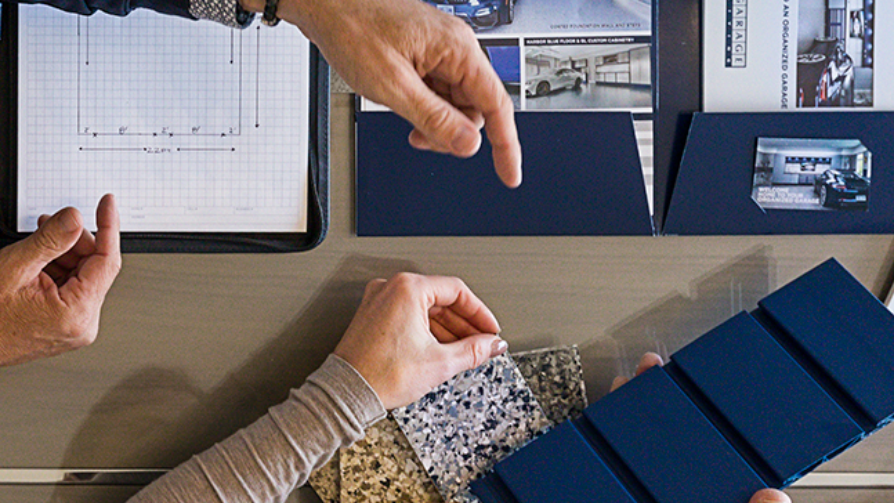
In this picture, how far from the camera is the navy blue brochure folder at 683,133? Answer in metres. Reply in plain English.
Measured from the camera, the navy blue brochure folder at 683,133 is 0.912 m away.
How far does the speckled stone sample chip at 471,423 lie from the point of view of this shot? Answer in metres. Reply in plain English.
In camera coordinates, the speckled stone sample chip at 471,423 has a depth of 0.879 m.
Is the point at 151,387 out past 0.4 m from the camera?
yep
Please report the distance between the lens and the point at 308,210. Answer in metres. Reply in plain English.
The point at 308,210 is at a depth of 0.907 m.
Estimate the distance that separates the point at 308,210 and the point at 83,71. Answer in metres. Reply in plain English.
The segment joining the point at 308,210 and the point at 83,71 has a length of 0.195 m.
